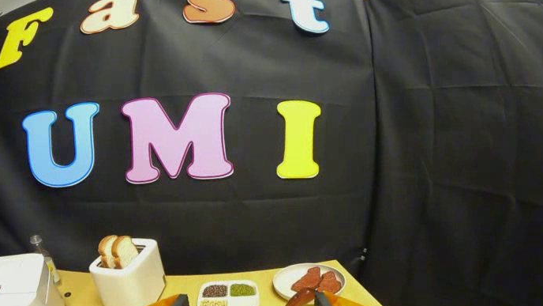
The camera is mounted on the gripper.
Could you estimate how far the plate at [285, 282] is from the camera (centimeters)? A rough figure will do. Say it as you would aloud.
Sixty-one centimetres
As seen in the photo, which lies farther from the camera: the spot at pixel [170, 264] or the toaster at [130, 280]?
The spot at pixel [170, 264]
The spot at pixel [260, 239] or the spot at pixel [149, 235]: which one is nearer the camera?
The spot at pixel [149, 235]
For the spot at pixel [266, 148] and the spot at pixel [151, 106], how much farther from the camera is the first (centimeters)? A rough figure will do. Say it as you would aloud.
Eleven centimetres
Work out how far the spot at pixel [371, 242] is from the camera's viewpoint. (in centimeters) A rough figure will do. Say it as you would aloud.
Ninety-seven centimetres
Estimate the real-world distance between the plate at [285, 282] and the toaster at [130, 280]. (in centimeters) A rough figure will do. Say it as you would aloud.
Forty-one centimetres
